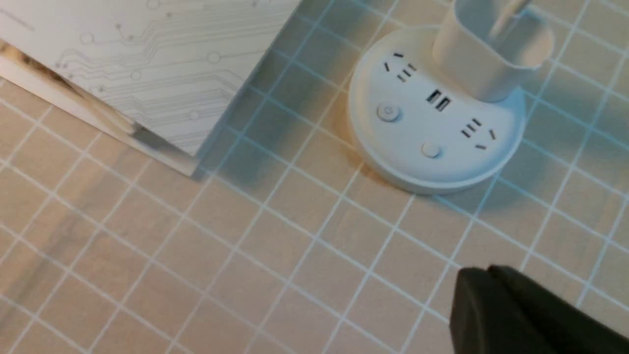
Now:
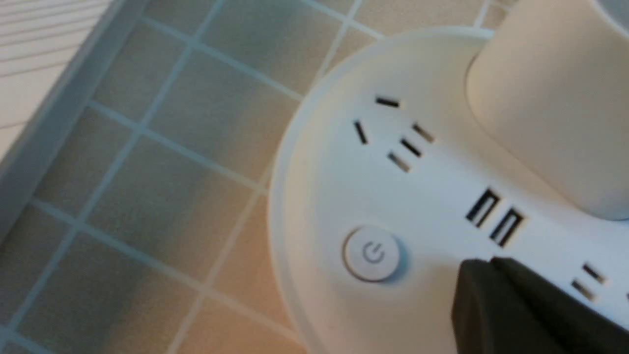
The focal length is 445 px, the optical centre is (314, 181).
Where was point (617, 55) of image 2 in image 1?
[468, 35]
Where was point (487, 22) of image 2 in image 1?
[454, 20]
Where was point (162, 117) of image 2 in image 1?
[301, 55]
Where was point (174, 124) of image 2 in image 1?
[306, 59]
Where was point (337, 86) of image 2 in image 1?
[379, 45]
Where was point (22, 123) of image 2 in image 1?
[265, 49]
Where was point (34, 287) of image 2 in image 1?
[250, 120]
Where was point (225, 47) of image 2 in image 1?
[330, 26]
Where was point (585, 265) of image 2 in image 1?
[473, 119]
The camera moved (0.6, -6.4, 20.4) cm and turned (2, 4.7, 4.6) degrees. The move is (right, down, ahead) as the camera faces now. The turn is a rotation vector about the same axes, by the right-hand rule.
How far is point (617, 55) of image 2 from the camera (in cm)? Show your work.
Same point in image 1: (468, 35)
Lens distortion: small
Corrected for the turn = (468, 35) rotated by (-2, -4.7, -4.6) degrees = (416, 45)
Parallax in x = 416 - 617 = -201 px
Pixels from centre = 416 - 314 = 102 px
Depth = (focal length · move right - pixels from centre · move ahead) / parallax = (445 · 0.6 - 102 · 20.4) / (-201) = (267 - 2080.8) / (-201) = -1813.8 / (-201) = 9.0 cm
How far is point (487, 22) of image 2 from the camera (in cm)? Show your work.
Same point in image 1: (454, 20)
Lens distortion: small
Corrected for the turn = (454, 20) rotated by (-2, -4.7, -4.6) degrees = (401, 32)
Parallax in x = 401 - 487 = -86 px
Pixels from centre = 401 - 314 = 87 px
Depth = (focal length · move right - pixels from centre · move ahead) / parallax = (445 · 0.6 - 87 · 20.4) / (-86) = (267 - 1774.8) / (-86) = -1507.8 / (-86) = 17.5 cm
